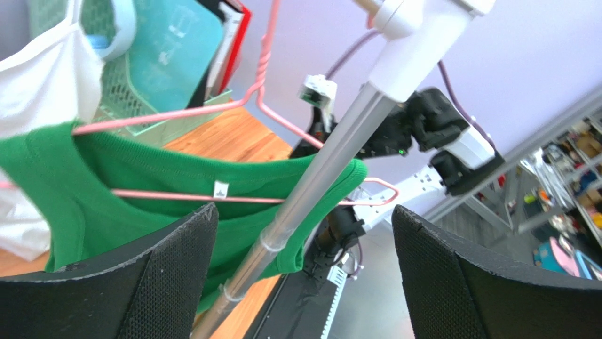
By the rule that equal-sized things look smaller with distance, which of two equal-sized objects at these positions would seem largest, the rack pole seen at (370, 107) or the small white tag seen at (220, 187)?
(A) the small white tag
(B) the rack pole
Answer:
(B)
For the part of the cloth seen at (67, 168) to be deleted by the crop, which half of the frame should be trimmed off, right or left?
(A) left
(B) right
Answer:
(A)
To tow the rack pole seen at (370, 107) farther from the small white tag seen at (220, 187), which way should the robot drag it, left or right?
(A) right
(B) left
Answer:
(A)
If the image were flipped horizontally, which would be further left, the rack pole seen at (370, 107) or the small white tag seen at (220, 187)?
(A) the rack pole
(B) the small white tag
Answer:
(A)
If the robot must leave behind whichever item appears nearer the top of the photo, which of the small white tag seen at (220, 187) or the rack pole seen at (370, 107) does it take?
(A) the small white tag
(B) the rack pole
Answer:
(A)
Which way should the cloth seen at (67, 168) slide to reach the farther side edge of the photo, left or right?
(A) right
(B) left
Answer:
(A)
